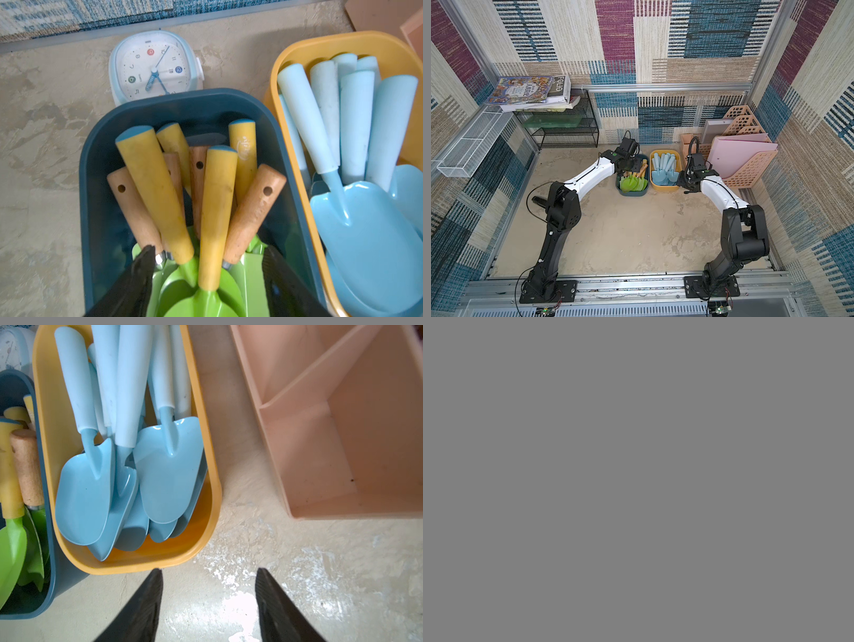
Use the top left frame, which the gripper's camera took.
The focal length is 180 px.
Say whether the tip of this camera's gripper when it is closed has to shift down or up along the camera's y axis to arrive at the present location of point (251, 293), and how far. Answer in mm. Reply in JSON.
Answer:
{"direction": "down", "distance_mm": 63}

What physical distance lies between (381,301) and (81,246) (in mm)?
236

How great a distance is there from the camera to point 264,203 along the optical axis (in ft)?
0.44

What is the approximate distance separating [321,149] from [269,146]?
62mm

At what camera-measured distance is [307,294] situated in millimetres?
64

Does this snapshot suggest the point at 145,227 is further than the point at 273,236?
No

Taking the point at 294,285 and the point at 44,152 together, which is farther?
the point at 44,152

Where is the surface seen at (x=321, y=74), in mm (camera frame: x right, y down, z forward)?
(114, -81, 181)

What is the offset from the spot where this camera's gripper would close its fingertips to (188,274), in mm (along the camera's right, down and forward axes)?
(-18, 36, 43)

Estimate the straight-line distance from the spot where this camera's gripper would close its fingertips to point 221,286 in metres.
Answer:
0.07

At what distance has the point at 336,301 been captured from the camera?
0.422 ft

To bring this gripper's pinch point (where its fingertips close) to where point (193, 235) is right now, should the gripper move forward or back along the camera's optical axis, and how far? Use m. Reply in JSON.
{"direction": "forward", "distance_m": 0.062}

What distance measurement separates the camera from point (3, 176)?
0.19 meters

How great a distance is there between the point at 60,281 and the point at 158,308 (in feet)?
0.38

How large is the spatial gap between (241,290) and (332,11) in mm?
350

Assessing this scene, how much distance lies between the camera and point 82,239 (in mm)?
121

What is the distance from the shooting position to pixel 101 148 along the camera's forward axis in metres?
0.15

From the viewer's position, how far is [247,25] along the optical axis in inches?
9.31

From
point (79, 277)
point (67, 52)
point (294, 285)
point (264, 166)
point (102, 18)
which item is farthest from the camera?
point (102, 18)

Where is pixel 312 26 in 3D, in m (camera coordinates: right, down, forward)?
(0.141, -0.173, 0.242)

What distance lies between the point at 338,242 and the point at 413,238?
0.07 meters

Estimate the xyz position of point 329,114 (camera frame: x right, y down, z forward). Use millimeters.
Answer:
(120, -42, 180)

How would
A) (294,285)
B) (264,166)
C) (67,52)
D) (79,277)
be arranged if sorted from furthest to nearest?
1. (67,52)
2. (79,277)
3. (264,166)
4. (294,285)

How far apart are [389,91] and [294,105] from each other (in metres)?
0.09

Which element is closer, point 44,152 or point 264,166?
point 264,166

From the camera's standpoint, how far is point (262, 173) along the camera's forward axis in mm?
138

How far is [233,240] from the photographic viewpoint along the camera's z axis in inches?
5.67
